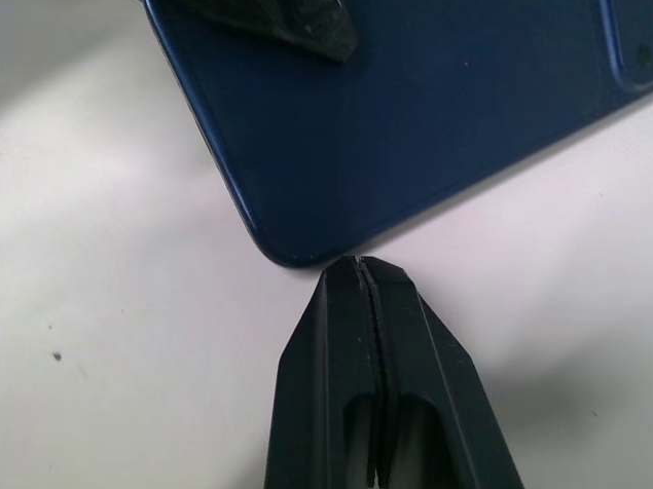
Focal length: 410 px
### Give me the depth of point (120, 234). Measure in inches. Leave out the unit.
3.9

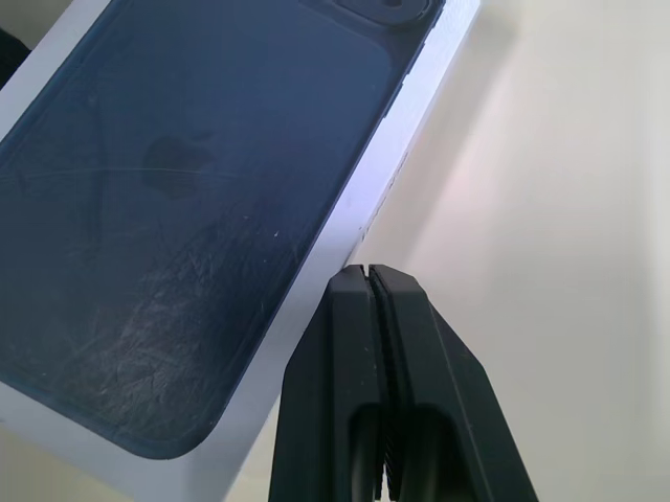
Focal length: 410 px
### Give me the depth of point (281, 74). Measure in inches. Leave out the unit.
4.2

